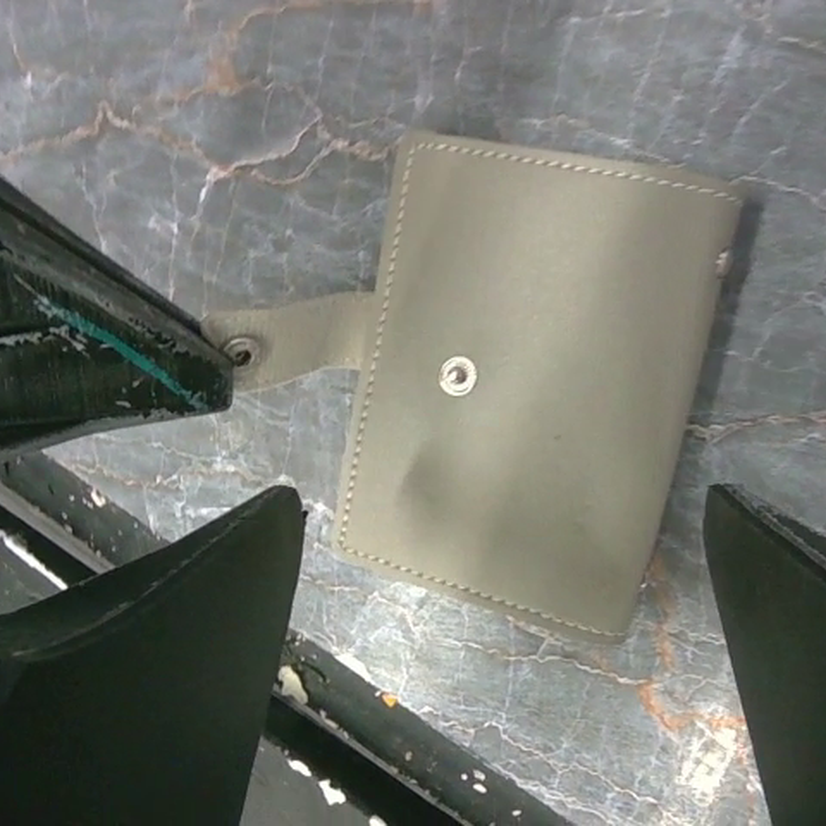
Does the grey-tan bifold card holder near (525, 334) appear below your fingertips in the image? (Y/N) N
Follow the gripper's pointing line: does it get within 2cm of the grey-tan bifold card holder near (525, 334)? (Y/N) Y
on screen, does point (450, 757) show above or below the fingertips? below
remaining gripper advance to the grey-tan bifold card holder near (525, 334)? 41mm
